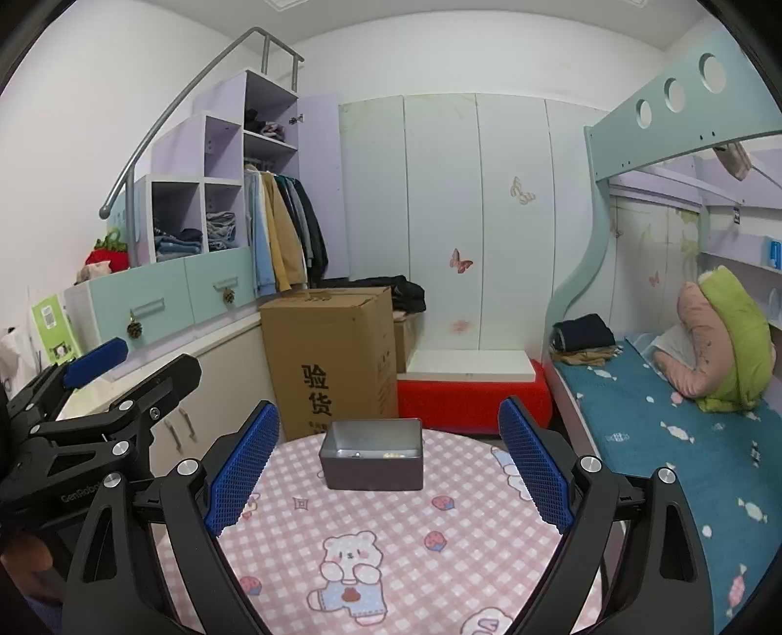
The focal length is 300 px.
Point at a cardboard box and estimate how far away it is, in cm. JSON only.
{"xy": [405, 329], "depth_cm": 146.8}
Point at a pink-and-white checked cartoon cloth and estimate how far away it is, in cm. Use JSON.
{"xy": [452, 556], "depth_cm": 27.6}
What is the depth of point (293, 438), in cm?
127.4
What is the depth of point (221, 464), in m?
0.075
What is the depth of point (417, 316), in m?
1.733
